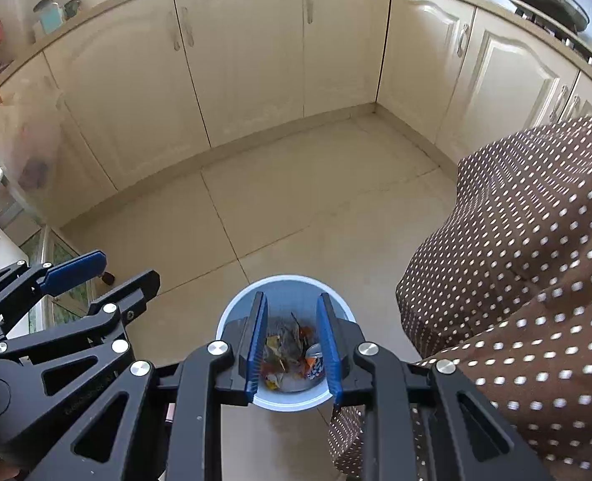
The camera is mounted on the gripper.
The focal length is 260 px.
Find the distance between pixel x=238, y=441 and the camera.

Somewhere near 0.485 meters.

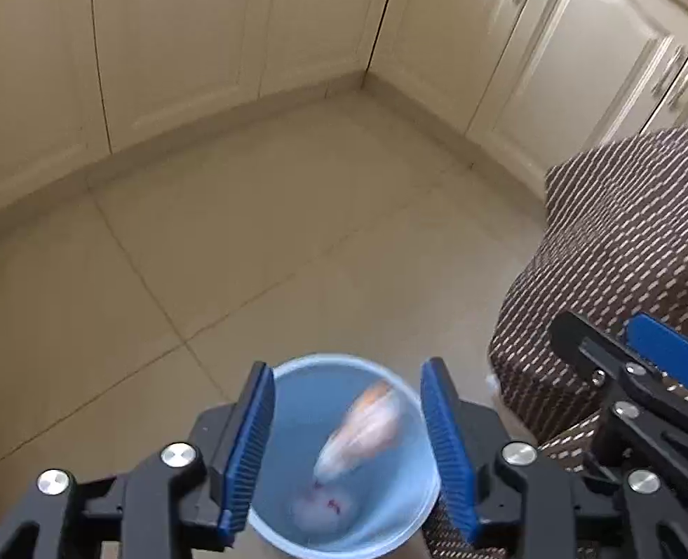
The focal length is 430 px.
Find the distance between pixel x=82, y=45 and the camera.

Somewhere near 0.616 meters.

